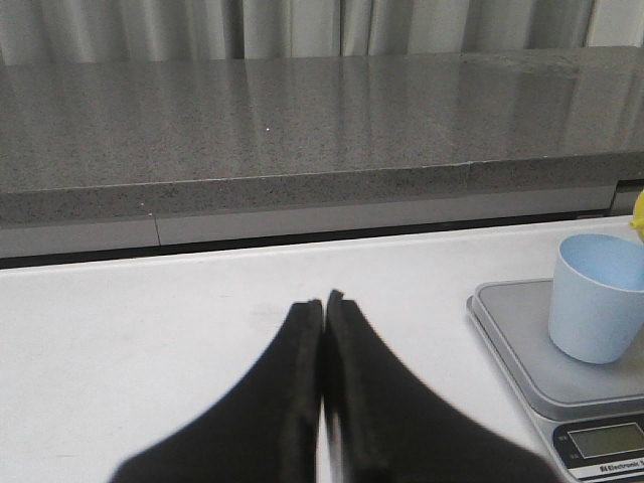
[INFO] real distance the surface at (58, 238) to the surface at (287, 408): 57.3cm
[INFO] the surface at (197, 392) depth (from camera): 41.2cm
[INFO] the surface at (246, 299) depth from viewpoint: 51.6cm
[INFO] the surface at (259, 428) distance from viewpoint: 6.9cm
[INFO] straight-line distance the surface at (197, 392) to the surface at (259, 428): 37.4cm
